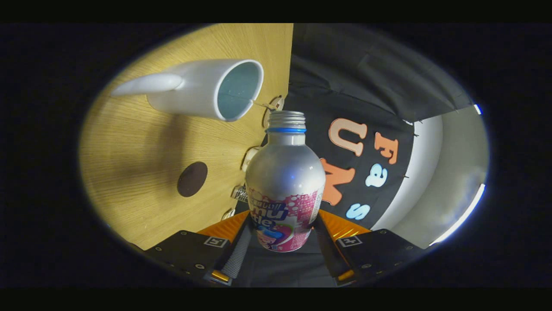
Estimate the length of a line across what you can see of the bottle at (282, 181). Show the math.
True span ~ 6.2 cm
Edge pixels: (245, 181), (325, 181)
Span in the image = 325 - 245 = 80 px
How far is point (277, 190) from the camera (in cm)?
9.2
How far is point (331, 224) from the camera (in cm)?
10.2
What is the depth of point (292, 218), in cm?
9.9
